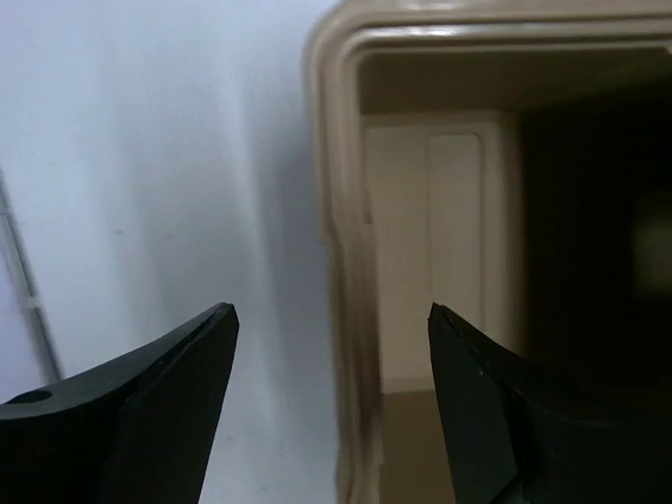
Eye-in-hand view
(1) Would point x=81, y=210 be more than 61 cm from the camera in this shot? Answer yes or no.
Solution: no
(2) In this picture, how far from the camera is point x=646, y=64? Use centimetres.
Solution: 17.1 cm
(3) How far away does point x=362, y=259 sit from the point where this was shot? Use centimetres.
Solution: 16.2 cm
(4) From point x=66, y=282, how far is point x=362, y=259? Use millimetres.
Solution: 264 mm
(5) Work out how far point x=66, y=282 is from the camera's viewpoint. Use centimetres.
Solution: 33.3 cm
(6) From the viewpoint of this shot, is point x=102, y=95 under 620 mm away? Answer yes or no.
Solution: yes
